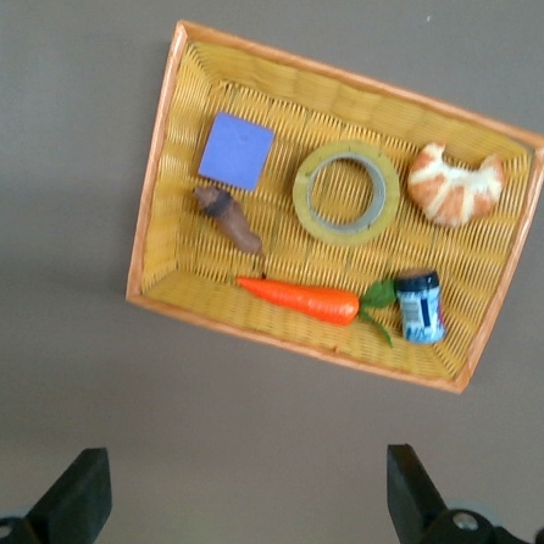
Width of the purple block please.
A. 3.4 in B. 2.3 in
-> B
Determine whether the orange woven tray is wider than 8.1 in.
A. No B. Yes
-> B
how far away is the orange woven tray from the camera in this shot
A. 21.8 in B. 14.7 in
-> A
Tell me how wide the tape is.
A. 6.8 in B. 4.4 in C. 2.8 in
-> B
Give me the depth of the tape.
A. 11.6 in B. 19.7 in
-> B
